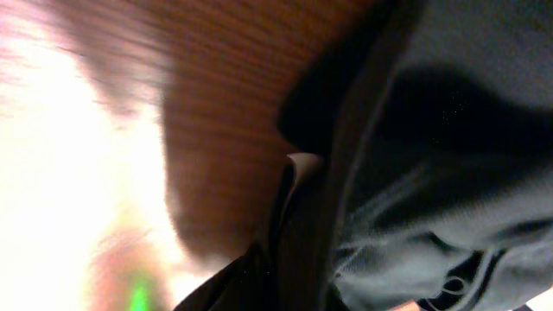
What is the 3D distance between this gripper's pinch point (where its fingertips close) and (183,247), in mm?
64

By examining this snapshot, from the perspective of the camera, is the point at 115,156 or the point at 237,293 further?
the point at 115,156

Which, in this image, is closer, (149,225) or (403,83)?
(403,83)

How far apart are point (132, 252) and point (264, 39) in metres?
0.114

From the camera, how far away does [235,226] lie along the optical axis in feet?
0.449

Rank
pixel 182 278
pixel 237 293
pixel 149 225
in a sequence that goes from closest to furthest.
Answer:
pixel 237 293, pixel 149 225, pixel 182 278

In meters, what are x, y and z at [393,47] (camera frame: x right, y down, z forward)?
(0.034, -0.032, 0.082)

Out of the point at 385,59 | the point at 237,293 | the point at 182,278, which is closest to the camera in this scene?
the point at 237,293

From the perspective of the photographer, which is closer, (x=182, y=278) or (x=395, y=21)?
(x=395, y=21)

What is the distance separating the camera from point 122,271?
139mm

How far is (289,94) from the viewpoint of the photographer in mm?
92

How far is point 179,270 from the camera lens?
153 millimetres

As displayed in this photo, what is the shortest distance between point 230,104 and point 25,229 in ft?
0.300

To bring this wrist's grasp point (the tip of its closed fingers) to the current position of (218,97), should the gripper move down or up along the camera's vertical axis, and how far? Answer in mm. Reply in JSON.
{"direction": "up", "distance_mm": 52}

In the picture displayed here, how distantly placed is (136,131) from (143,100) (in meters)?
0.012

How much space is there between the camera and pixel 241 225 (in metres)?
0.137

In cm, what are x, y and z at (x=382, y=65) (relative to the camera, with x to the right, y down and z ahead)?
(3.2, -2.8, 8.5)

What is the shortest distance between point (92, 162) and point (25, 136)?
18 mm

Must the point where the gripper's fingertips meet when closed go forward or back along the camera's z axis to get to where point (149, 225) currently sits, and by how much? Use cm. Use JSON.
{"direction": "forward", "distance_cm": 2.5}

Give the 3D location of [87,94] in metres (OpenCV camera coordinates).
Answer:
(-0.051, -0.017, 0.075)

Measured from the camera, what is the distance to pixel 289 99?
3.66 inches

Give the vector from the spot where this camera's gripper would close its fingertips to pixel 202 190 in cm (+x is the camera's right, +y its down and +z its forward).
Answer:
(-3.0, -2.0, 1.8)

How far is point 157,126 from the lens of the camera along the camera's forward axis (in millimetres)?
87

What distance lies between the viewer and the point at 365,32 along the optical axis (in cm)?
8.2

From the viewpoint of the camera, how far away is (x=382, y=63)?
3.36 inches

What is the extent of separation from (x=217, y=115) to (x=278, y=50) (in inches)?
1.10

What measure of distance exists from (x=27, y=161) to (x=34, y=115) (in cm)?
1.9
